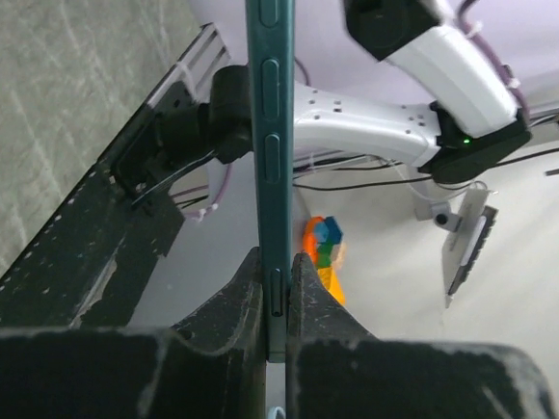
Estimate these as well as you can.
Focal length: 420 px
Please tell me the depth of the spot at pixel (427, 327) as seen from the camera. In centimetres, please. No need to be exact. Estimated at 153 centimetres.
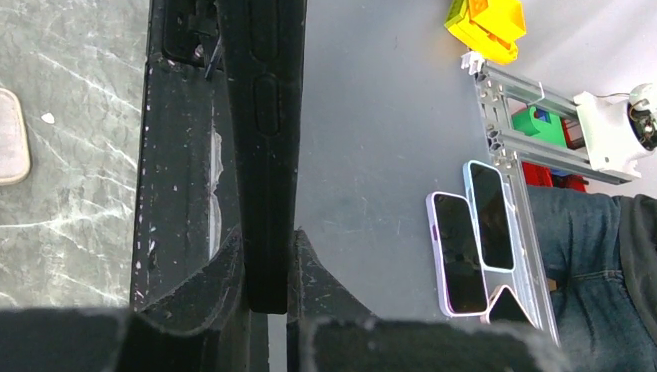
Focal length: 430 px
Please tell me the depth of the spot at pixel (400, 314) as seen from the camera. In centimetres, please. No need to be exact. Estimated at 48 centimetres.
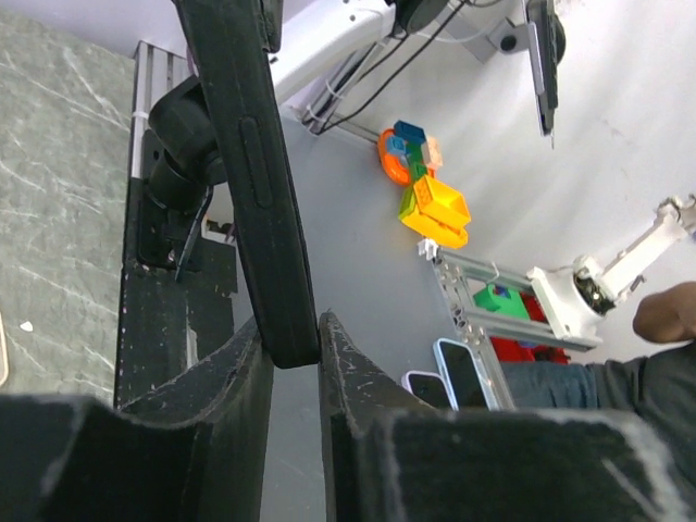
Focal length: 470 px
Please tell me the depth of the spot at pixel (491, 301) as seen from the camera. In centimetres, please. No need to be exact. Estimated at 87 centimetres.
